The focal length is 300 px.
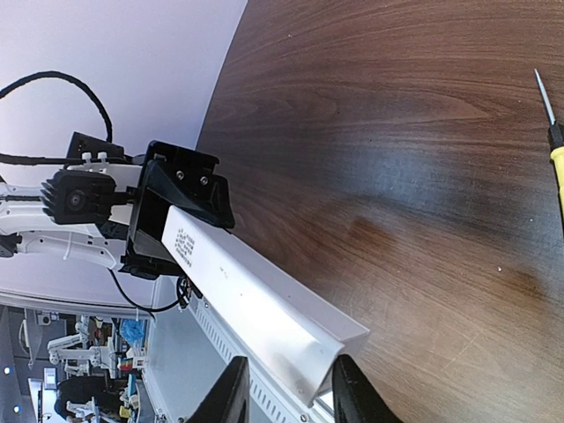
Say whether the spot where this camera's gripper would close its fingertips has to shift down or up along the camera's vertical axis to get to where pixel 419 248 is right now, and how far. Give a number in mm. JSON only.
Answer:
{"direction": "up", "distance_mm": 22}

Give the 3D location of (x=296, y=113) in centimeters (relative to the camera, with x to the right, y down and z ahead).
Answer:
(1.4, -13.2, 39.5)

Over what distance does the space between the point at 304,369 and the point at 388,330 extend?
176 millimetres

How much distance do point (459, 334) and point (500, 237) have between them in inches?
3.12

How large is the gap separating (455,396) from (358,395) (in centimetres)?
18.6

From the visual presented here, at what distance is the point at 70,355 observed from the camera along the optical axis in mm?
977

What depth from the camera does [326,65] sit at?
36.2 cm

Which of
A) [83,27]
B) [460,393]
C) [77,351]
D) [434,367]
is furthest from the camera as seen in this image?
[77,351]

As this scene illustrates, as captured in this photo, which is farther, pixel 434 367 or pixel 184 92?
pixel 184 92

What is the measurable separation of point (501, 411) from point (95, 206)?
33.3 cm

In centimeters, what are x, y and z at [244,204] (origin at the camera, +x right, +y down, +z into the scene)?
(-6.4, -0.7, 45.8)

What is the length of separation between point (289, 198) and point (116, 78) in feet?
1.750

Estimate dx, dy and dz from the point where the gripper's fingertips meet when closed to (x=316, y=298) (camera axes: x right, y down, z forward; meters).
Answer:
(0.011, -0.019, 0.024)

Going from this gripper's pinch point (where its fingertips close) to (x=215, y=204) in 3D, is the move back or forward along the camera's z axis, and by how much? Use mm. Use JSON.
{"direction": "forward", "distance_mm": 126}

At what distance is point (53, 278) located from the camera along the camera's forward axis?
596mm

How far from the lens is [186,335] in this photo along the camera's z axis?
55.6cm

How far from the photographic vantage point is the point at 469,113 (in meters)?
0.210

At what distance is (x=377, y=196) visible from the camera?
0.899ft

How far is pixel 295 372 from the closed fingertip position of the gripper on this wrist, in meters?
0.005

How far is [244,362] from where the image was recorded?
8.6cm

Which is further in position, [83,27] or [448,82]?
[83,27]

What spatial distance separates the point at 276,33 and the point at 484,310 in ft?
1.737

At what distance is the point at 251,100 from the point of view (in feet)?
1.650

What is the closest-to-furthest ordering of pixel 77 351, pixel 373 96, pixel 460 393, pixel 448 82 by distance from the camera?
1. pixel 460 393
2. pixel 448 82
3. pixel 373 96
4. pixel 77 351

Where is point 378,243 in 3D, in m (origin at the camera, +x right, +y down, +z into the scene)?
(0.085, 0.031, 0.265)

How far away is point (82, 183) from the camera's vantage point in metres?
0.170
